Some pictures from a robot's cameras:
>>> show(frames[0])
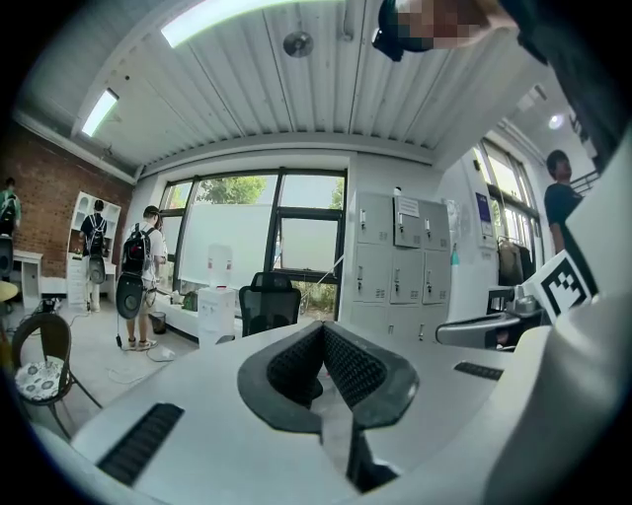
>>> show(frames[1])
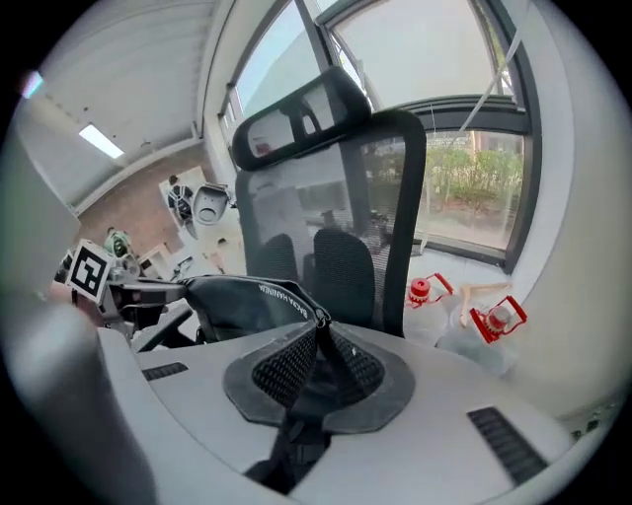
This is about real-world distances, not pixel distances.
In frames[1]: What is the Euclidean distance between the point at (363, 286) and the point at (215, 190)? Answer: The straight-line distance between the point at (363, 286) and the point at (215, 190) is 155.5 centimeters.
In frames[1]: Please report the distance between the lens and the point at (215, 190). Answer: The estimated depth of the point at (215, 190) from the camera is 118.3 centimeters.
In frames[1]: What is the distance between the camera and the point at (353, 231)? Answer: Seen from the camera, the point at (353, 231) lies at a depth of 28.4 centimeters.
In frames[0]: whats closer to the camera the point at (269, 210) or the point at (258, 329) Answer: Checking the point at (269, 210) against the point at (258, 329), the one with less depth is the point at (258, 329).
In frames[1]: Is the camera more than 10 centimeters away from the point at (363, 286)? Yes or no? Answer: Yes
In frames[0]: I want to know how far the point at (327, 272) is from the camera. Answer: The estimated depth of the point at (327, 272) from the camera is 180.2 centimeters.
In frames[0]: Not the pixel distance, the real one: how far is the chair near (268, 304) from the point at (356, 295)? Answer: The distance separating the chair near (268, 304) and the point at (356, 295) is roughly 69.5 centimeters.
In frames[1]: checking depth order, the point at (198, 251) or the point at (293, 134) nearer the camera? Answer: For the point at (198, 251) versus the point at (293, 134), closer to the camera is the point at (293, 134).
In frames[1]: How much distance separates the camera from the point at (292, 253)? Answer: The scene depth at the point at (292, 253) is 35.4 centimeters.
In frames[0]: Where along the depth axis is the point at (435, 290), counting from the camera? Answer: Measured from the camera, the point at (435, 290) is 103.8 centimeters away.
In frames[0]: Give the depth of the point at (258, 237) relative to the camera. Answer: The distance between the camera and the point at (258, 237) comes out to 191.0 centimeters.
